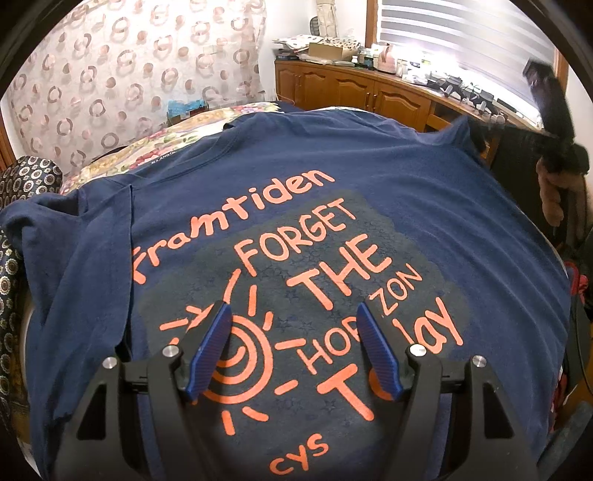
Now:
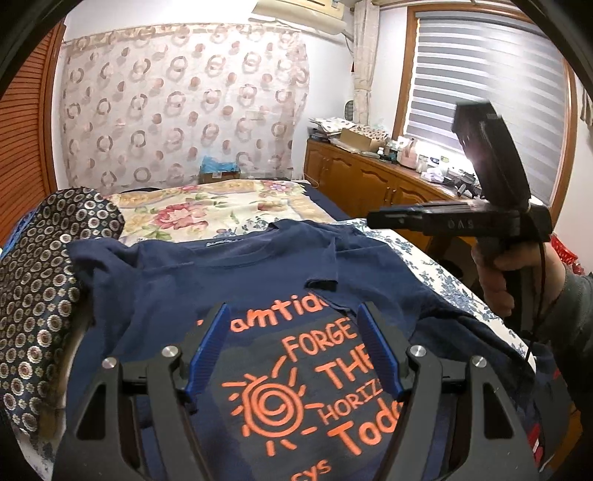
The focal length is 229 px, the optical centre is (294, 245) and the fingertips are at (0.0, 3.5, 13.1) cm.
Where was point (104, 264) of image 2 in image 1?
[30, 219]
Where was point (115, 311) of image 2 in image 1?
[49, 269]
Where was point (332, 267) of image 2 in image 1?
[303, 149]
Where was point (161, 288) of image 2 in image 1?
[99, 225]
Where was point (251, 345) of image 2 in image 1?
[194, 261]
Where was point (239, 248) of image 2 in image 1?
[186, 153]
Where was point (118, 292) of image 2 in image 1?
[51, 246]
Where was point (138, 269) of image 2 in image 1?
[80, 215]
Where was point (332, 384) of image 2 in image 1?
[316, 305]
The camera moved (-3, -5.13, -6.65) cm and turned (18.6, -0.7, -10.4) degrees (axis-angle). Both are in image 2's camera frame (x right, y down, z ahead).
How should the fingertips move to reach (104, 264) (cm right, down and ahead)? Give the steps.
Match in image 1: (30, 219)
Lens distortion: too large to triangulate
Depth: about 16.7 cm
Right of the camera: about -18.9 cm
Down from the camera: about 1.9 cm
From the fingertips = (right, down, depth) - fingertips = (-18.9, 1.9, 16.7) - (0.0, 3.5, 13.1) = (-18.9, -1.6, 3.6) cm
Is that point where the fingertips would close? no
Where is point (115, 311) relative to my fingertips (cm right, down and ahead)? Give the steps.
Match in image 1: (49, 269)
Lens distortion: too large to triangulate
Depth: about 16.5 cm
Right of the camera: about -17.6 cm
Down from the camera: about 6.5 cm
From the fingertips = (right, down, depth) - fingertips = (-17.6, 6.5, 16.5) - (0.0, 3.5, 13.1) = (-17.6, 3.0, 3.4) cm
Is that point where the fingertips would close? no
